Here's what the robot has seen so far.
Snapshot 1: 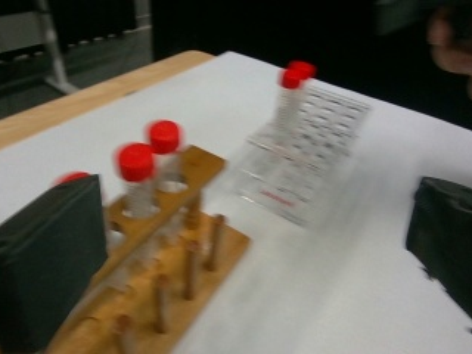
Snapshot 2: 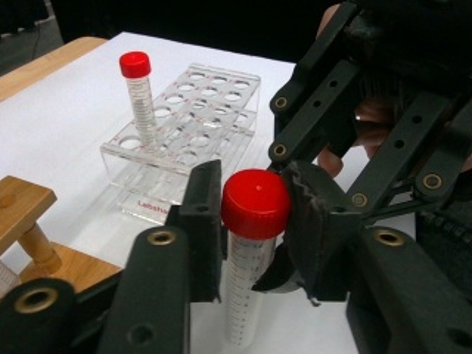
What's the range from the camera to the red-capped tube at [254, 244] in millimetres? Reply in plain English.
Depth: 91 millimetres.
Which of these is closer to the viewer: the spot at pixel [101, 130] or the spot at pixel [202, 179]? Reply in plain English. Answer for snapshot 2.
The spot at pixel [202, 179] is nearer the lens.
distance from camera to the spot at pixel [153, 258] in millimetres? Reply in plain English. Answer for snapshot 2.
About 61 millimetres from the camera.
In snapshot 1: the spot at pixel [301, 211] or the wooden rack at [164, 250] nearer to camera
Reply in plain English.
Going with the wooden rack at [164, 250].
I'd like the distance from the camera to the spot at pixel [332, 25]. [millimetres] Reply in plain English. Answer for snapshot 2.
I'd estimate 134 millimetres.
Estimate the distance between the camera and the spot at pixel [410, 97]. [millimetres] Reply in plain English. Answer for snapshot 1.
868 millimetres from the camera.
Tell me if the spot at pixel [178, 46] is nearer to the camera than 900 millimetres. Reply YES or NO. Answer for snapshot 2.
YES
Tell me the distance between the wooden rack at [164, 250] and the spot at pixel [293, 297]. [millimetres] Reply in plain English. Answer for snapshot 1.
Looks like 112 millimetres.
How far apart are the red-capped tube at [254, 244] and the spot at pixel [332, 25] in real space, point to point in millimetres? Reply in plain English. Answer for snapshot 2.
Around 99 millimetres, point to point.
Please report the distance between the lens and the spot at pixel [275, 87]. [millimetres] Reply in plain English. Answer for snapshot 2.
I'd estimate 458 millimetres.
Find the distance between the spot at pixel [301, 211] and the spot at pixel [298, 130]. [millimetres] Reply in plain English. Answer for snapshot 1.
They're about 81 millimetres apart.
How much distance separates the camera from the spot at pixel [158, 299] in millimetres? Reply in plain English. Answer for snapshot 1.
The depth is 182 millimetres.
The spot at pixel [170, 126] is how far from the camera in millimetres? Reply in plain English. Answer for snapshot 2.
Somewhere near 262 millimetres.
